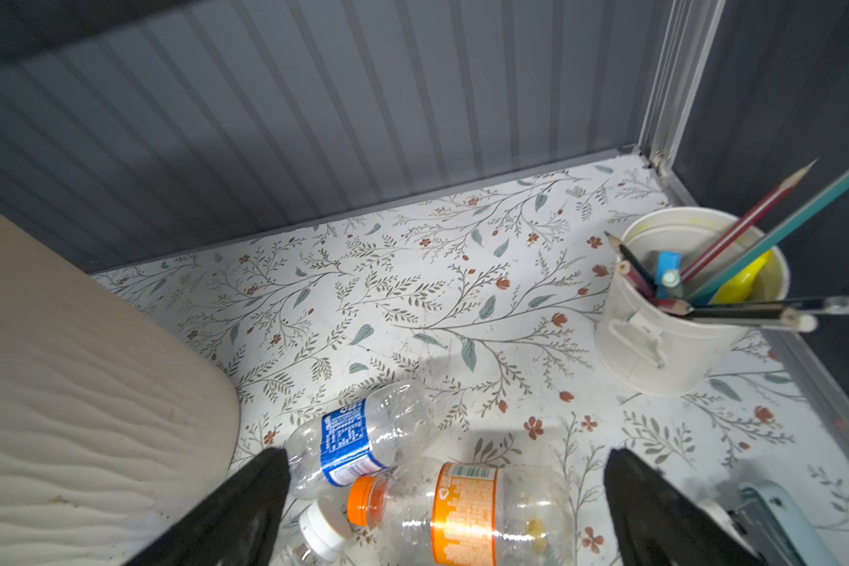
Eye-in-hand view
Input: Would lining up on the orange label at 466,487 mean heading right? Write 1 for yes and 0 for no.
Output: 1
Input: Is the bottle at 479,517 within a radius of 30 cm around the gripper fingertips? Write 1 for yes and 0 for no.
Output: 1
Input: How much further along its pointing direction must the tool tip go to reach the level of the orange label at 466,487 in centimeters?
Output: about 7.4 cm
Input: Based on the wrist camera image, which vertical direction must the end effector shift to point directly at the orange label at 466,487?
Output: down
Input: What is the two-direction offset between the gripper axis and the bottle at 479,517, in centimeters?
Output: 2.2 cm right, then 13.2 cm down
